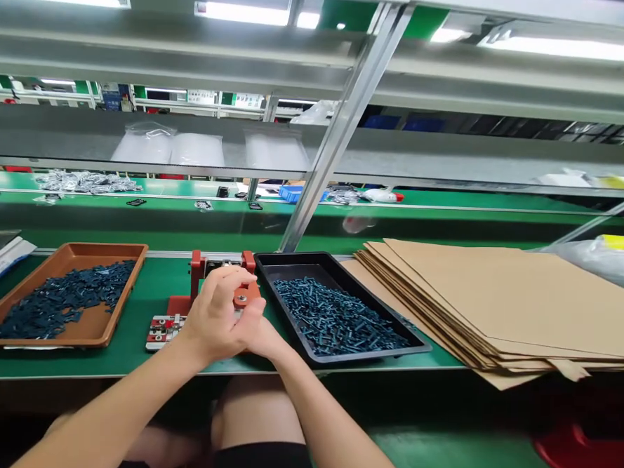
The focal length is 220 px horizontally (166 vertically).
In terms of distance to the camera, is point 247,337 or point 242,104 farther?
point 242,104

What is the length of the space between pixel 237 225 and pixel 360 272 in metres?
0.815

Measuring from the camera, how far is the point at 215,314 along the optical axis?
0.210 metres

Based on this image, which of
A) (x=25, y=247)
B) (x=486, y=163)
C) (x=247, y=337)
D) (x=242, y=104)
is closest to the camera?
(x=247, y=337)

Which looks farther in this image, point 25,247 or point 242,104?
point 242,104

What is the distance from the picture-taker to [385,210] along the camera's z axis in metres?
1.839

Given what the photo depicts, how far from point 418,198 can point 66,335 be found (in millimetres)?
2196

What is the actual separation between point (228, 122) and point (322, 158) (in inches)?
13.07

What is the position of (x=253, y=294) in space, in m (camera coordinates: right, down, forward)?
(-0.102, 0.151, 0.403)

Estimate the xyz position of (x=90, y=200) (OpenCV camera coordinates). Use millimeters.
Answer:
(-1115, -250, 823)

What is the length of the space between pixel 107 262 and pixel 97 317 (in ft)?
0.795

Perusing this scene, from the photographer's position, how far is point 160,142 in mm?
484

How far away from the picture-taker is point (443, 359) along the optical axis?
24.14 inches

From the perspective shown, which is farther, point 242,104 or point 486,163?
point 242,104

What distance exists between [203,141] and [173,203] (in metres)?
0.680

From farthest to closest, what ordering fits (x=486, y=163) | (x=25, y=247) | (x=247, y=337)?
(x=486, y=163), (x=25, y=247), (x=247, y=337)

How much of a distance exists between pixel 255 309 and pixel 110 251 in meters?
0.573

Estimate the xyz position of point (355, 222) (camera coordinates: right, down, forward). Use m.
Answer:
(0.281, -0.104, 1.898)

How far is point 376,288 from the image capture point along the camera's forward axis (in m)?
0.804

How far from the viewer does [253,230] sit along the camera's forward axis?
4.823 ft

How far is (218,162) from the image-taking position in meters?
0.523

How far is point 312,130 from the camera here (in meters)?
0.803

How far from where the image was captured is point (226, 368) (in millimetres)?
381
